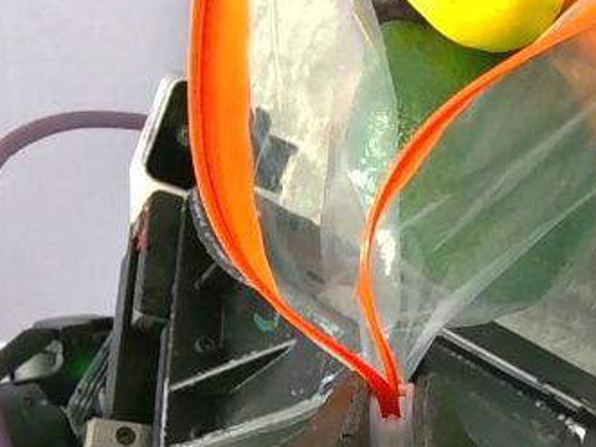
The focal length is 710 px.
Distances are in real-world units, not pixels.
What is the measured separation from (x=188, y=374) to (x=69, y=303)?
52.9 centimetres

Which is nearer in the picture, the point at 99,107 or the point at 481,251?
the point at 481,251

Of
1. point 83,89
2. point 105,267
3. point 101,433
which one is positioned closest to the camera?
point 101,433

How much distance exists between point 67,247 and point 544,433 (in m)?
0.50

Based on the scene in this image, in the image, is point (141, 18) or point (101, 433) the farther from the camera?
point (141, 18)

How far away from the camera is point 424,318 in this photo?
157 mm

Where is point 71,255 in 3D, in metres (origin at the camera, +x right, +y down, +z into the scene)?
(-0.209, 0.032, 0.706)

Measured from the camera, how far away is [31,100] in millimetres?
650

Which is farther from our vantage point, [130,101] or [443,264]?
[130,101]

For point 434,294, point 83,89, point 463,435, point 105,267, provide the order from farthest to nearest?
1. point 105,267
2. point 83,89
3. point 434,294
4. point 463,435

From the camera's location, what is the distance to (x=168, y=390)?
0.722 ft

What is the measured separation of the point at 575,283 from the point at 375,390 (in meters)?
0.23

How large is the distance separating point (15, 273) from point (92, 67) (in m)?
0.20

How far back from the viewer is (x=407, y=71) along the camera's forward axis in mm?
167

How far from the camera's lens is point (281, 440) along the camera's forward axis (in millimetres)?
190

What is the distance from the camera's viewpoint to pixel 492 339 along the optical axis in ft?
1.24

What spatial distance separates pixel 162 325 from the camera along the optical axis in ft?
0.80

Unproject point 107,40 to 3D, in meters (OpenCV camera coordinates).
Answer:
(-0.161, -0.155, 0.665)

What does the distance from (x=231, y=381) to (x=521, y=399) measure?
20.0 cm

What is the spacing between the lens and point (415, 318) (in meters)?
0.16

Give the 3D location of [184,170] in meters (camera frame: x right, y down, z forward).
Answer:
(-0.043, -0.020, 0.291)

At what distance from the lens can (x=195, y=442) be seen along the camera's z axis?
207mm

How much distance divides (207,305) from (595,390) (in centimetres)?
19.4
